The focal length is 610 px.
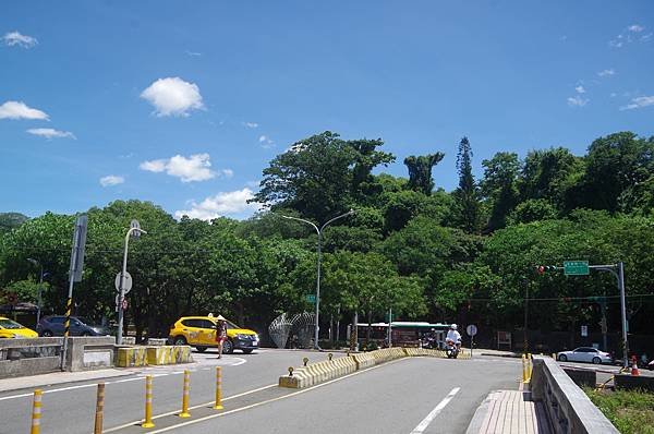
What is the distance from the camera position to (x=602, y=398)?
16406 millimetres

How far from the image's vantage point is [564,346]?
57.1 m

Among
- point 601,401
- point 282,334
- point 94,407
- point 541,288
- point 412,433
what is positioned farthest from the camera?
point 541,288

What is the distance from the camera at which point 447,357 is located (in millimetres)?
33156

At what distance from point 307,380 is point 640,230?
4220 centimetres

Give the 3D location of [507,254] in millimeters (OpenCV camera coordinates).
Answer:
(18257, 3806, 61531)

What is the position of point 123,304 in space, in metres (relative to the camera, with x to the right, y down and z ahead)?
(-8.18, 3.53, 24.45)

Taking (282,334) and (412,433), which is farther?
(282,334)

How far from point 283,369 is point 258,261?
94.0 ft

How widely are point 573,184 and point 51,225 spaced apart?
59.9 metres

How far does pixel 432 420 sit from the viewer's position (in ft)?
38.2

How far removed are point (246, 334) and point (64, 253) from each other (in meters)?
26.4

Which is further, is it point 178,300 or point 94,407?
point 178,300

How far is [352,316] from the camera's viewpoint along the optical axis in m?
51.4

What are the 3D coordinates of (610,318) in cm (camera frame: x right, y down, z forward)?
(2664, 956, 5703)

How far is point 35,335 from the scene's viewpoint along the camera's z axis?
27.5 meters

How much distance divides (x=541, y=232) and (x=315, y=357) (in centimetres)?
4100

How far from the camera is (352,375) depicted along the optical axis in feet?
68.0

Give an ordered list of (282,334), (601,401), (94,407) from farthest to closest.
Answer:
(282,334) > (601,401) > (94,407)

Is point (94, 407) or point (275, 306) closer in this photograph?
point (94, 407)

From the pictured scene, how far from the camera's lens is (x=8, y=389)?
14086 millimetres

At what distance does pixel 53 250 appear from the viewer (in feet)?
162

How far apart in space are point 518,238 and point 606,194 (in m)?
19.0
